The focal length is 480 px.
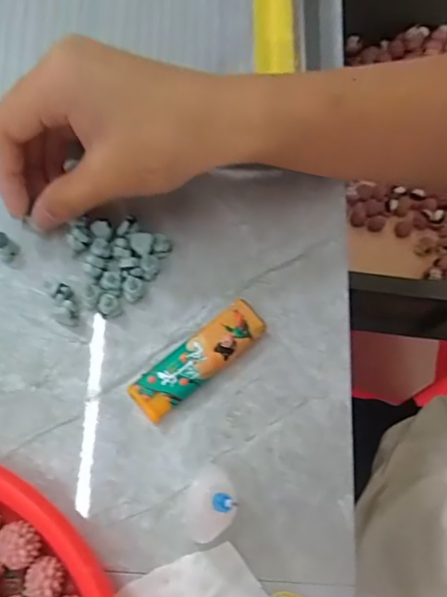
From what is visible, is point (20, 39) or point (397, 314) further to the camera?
point (397, 314)

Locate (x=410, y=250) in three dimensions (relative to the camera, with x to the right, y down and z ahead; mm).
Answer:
(227, -44, 664)

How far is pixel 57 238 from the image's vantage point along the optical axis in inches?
10.59

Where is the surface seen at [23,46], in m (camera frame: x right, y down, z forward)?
(-0.131, -0.153, 0.334)

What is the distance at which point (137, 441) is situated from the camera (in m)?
0.230

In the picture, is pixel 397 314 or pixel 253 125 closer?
pixel 253 125

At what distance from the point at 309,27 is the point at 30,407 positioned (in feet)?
0.887

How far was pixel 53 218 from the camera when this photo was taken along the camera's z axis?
0.259m

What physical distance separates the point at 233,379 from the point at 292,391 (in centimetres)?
3.2

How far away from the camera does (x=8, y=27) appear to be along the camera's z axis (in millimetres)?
335

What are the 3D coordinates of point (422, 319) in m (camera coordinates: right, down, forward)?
(0.222, 0.036, 0.590)

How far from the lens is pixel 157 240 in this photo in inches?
10.62

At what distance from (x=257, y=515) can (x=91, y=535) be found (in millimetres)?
84

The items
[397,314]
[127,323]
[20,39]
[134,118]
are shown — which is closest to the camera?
[134,118]

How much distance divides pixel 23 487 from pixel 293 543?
0.440ft

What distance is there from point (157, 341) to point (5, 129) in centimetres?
12.1

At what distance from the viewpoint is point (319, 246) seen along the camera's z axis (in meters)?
0.293

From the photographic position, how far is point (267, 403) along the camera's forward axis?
0.251 m

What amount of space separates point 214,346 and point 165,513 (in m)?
0.088

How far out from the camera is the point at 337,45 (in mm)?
342

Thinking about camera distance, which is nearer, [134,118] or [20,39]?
[134,118]

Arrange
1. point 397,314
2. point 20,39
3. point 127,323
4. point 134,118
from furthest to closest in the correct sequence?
point 397,314 → point 20,39 → point 127,323 → point 134,118

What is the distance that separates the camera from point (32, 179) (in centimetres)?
26.6
